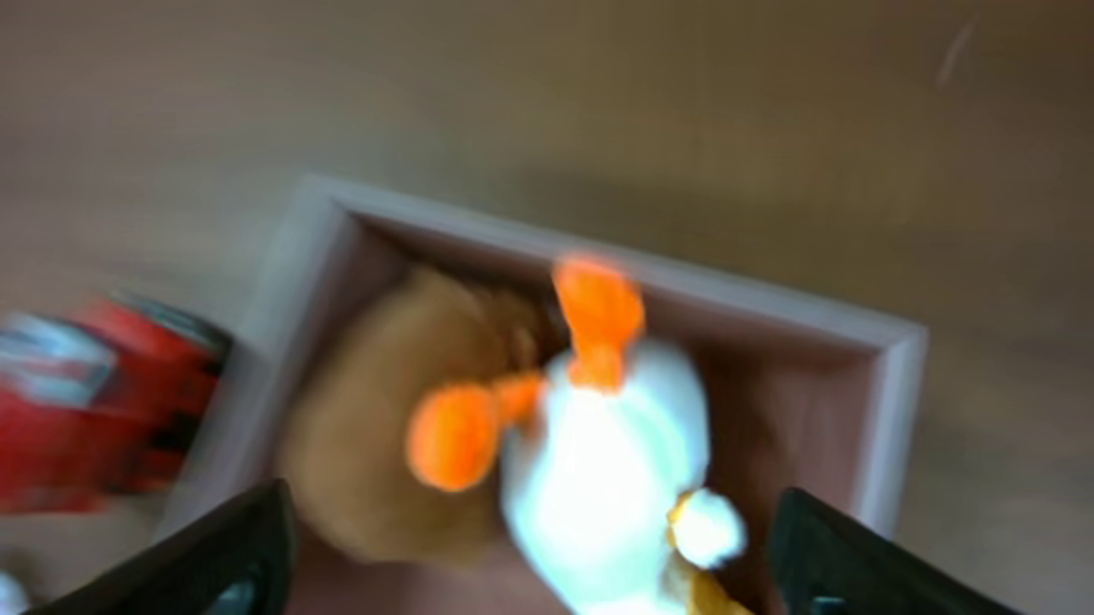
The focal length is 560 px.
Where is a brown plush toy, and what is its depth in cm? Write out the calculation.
Pixel: (450, 332)
Edges: (373, 560), (450, 278)
Span in pixels = sqrt((450 - 373)^2 + (560 - 278)^2) = 292 px
Physical span: about 10.4 cm
Distance = focal length * physical span / span in pixels = 560 * 10.4 / 292 = 19.9 cm
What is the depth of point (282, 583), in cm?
9.0
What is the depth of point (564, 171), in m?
0.291
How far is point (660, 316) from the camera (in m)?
0.207
